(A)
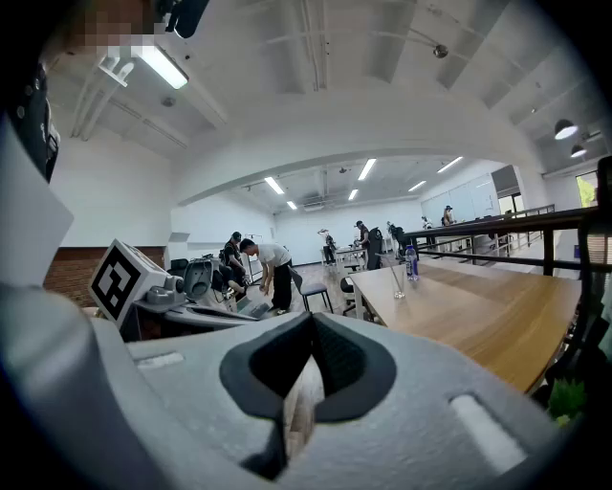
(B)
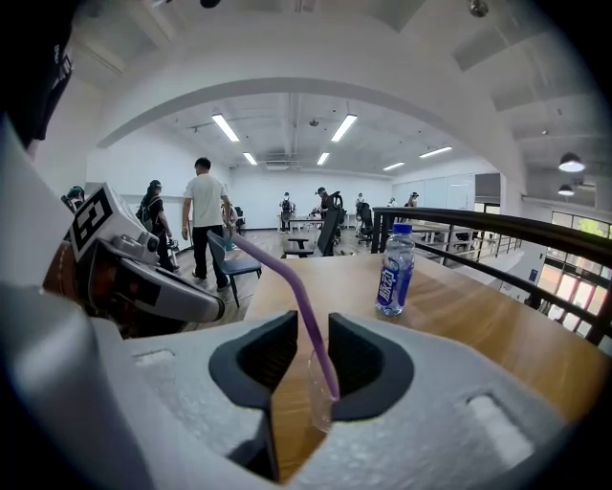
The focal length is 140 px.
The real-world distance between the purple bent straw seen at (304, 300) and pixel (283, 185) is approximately 6.13 meters.
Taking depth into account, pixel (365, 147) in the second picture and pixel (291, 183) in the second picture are 3.18 meters apart.
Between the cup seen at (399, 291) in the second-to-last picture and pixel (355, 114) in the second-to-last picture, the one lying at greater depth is pixel (355, 114) in the second-to-last picture.
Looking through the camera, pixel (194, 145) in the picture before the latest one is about 2.01 meters away.
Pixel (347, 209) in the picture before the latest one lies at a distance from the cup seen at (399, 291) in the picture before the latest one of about 5.28 meters.
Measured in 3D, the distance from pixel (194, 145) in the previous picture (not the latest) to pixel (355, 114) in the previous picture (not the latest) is 2.85 meters.
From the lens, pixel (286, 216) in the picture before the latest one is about 5.84 meters away.
